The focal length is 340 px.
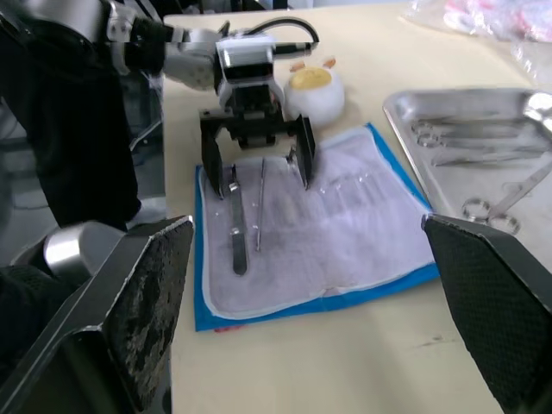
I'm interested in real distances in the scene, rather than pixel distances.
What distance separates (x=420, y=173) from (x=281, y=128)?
5.39 inches

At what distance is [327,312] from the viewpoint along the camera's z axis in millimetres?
219

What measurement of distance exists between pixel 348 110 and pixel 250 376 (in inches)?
11.75

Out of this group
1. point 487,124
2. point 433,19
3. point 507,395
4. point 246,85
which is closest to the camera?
point 507,395

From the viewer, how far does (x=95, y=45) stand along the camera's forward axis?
301mm

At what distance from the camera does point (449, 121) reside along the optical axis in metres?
0.390

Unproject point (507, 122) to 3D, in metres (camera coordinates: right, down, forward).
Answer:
(0.273, -0.096, 0.392)

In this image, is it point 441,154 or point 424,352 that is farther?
point 441,154

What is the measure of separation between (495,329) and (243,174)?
0.254 m

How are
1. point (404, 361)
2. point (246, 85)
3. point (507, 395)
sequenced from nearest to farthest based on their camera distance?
point (507, 395) → point (404, 361) → point (246, 85)

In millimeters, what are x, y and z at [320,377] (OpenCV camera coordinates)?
(26, 100, 193)

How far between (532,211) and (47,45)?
1.447ft

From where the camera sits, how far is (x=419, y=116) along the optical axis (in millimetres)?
392

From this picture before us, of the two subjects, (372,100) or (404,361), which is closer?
(404,361)

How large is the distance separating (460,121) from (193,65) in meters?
0.307

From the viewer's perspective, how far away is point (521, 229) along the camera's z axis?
274mm

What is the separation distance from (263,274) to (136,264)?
173 mm

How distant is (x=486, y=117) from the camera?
0.398 metres

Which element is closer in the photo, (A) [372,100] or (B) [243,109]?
(B) [243,109]

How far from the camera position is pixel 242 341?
205 millimetres

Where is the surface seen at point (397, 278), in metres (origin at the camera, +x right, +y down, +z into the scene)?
(0.081, 0.050, 0.225)

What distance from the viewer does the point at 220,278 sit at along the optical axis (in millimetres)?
232

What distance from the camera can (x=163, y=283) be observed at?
75 mm
